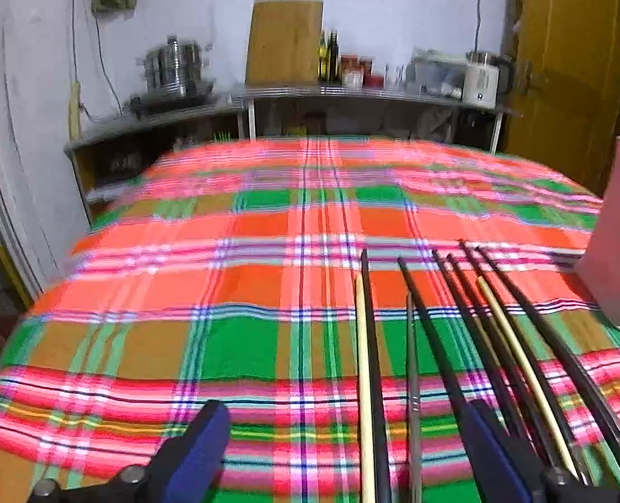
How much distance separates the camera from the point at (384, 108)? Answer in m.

Roughly 1.49 meters.

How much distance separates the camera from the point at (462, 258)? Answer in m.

Roughly 0.26 meters.

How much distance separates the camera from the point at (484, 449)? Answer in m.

Roughly 0.08 meters.

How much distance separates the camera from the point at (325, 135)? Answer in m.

Roughly 1.52 meters.

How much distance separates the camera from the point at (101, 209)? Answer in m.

Roughly 1.24 meters.

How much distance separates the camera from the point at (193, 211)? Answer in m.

Roughly 0.33 meters.

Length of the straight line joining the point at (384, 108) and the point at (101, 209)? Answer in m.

Roughly 1.31 meters.

